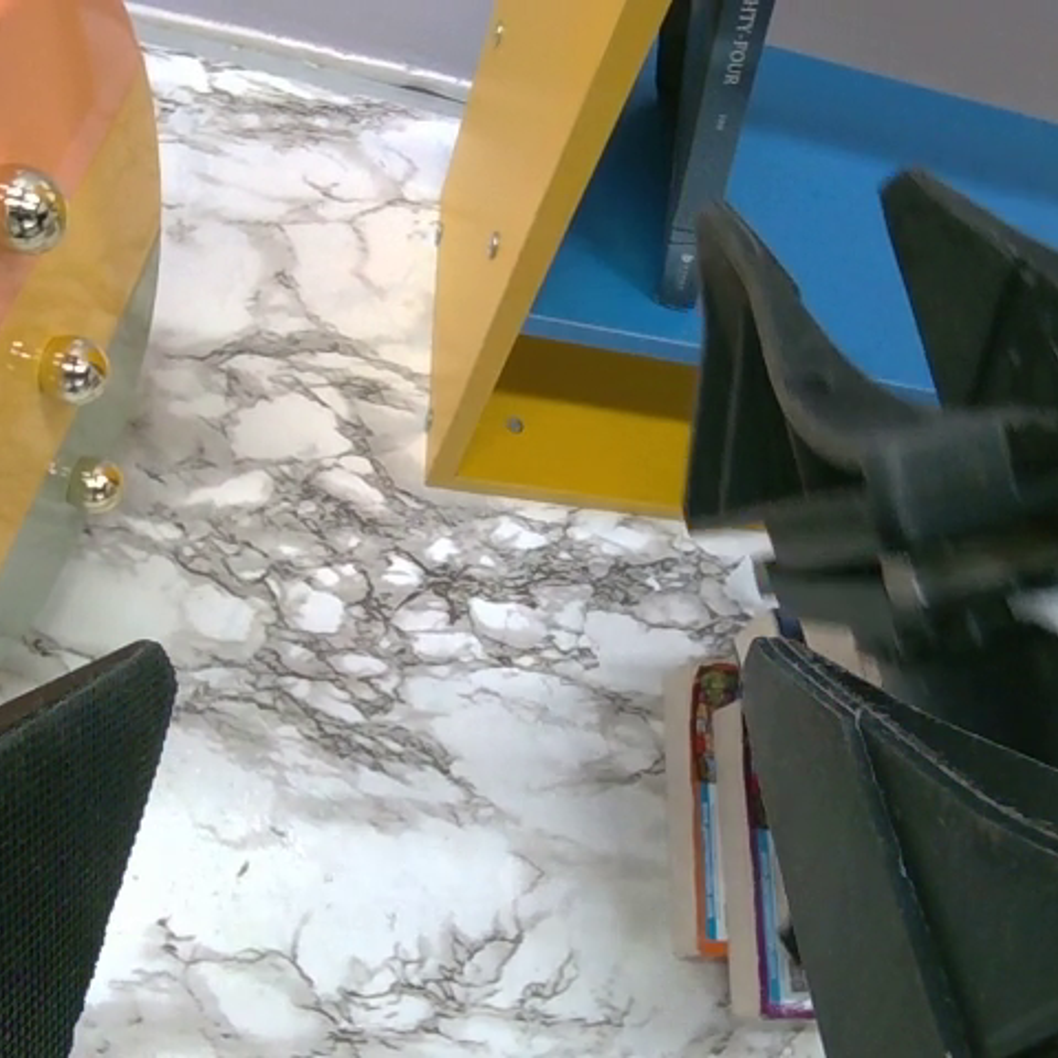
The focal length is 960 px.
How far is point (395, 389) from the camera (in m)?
0.508
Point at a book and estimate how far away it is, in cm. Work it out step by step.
Location: (704, 684)
Edges: (690, 957), (702, 667)
Span in the image = sqrt((702 - 690)**2 + (957 - 667)**2) = 290 px
Real span ~ 12.7 cm
Distance from the camera = focal length * real span / span in the image = 960 * 12.7 / 290 = 42.0 cm
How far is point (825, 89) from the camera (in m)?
0.475
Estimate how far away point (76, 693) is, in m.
0.115
